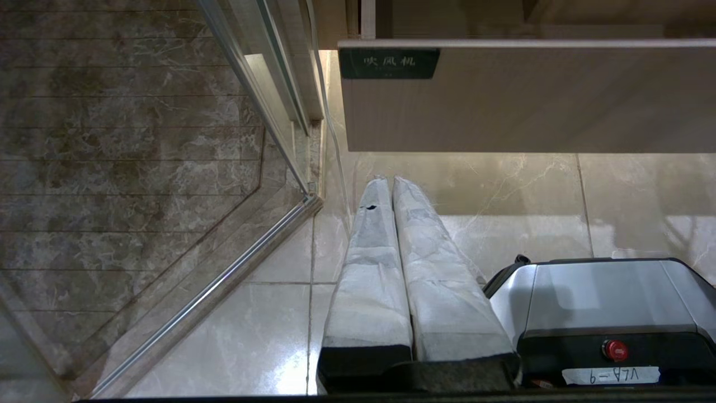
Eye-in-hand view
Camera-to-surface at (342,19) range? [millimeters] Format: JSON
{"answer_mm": 514}

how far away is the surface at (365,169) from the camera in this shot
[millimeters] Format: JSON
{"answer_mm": 698}

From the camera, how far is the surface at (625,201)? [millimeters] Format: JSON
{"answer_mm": 652}

